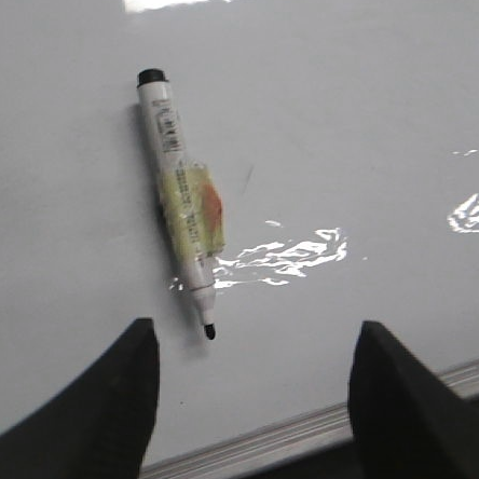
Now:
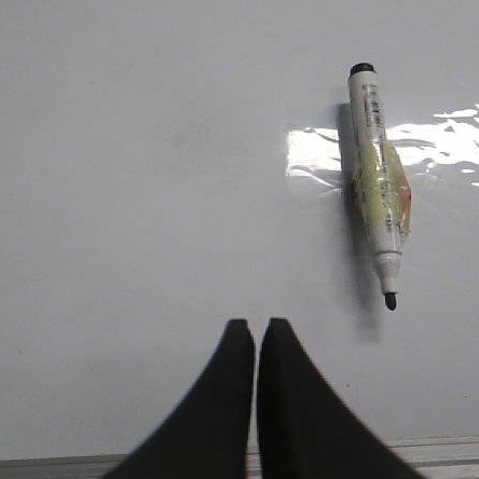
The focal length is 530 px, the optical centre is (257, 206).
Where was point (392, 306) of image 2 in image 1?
[211, 336]
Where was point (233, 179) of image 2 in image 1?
[25, 217]
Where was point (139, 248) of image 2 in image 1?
out of view
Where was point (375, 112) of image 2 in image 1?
[171, 134]
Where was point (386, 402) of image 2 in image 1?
[217, 410]
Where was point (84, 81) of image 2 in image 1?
out of view
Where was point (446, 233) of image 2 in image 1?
[260, 235]
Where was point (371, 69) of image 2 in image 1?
[161, 78]
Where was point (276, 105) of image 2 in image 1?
[60, 114]
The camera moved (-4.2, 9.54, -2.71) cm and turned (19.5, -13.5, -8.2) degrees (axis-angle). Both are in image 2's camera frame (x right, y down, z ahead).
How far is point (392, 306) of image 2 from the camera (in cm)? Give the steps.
Match in image 1: (211, 336)
Lens distortion: small
Corrected for the turn = (211, 336) rotated by (-19.5, 13.5, 8.2) degrees = (304, 555)
Parallax in y = 555 − 306 = 249 px
Pixels from centre = 555 − 206 = 349 px
Depth = (focal length × move down − pixels from centre × move ahead) / parallax = (530 × 9.54 − 349 × (-2.71)) / 249 = (5056.2 − (-945.79)) / 249 = 6001.99 / 249 = 24.1 cm
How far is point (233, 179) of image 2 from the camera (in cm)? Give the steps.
Match in image 1: (25, 217)
Lens distortion: small
Corrected for the turn = (25, 217) rotated by (-19.5, 13.5, 8.2) degrees = (142, 373)
Parallax in y = 373 − 179 = 194 px
Pixels from centre = 373 − 206 = 167 px
Depth = (focal length × move down − pixels from centre × move ahead) / parallax = (530 × 9.54 − 167 × (-2.71)) / 194 = (5056.2 − (-452.57)) / 194 = 5508.77 / 194 = 28.4 cm
